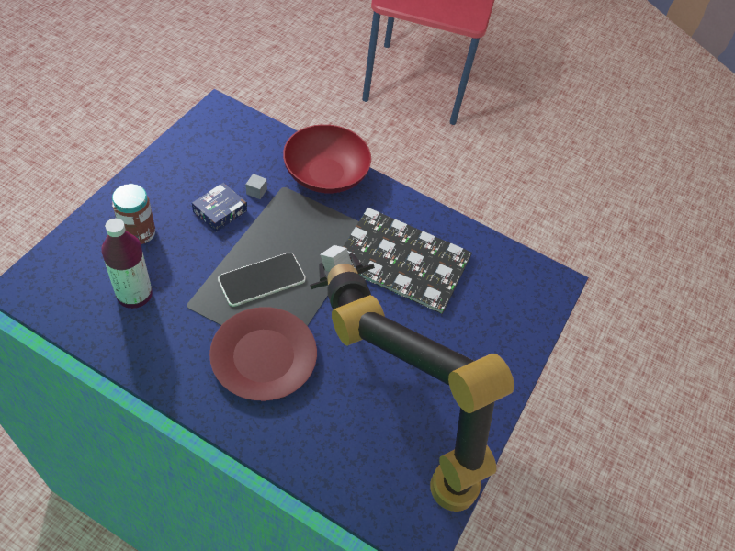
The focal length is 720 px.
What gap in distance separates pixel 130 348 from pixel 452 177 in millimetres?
1786

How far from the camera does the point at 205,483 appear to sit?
101.4 cm

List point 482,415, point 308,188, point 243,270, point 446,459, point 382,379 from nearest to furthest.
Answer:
point 482,415
point 446,459
point 382,379
point 243,270
point 308,188

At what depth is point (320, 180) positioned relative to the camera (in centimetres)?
158.8

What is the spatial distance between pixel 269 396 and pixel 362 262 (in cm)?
34.7

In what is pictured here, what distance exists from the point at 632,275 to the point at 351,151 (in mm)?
1470

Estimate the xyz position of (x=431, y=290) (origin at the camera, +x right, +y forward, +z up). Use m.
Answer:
(0.127, 1.440, -0.030)

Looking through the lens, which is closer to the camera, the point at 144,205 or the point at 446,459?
the point at 446,459

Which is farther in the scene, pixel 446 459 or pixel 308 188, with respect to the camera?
pixel 308 188

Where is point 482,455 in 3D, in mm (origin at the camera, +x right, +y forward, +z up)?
(174, 1087, -270)

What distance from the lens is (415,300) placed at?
143.3cm

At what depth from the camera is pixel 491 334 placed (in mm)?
1412

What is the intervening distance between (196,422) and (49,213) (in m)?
1.601

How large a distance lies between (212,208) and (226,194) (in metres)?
0.046

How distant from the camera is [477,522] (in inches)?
81.68

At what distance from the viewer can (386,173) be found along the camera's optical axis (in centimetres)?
281.8

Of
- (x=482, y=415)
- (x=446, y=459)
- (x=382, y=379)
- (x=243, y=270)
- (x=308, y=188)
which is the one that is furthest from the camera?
(x=308, y=188)

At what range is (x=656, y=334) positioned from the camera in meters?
2.516

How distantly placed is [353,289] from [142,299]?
1.396 feet

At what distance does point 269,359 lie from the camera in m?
1.323

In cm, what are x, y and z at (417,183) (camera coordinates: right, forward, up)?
(19.4, 280.5, 35.8)

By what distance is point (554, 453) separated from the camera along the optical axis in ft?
7.293

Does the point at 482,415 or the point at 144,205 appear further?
the point at 144,205
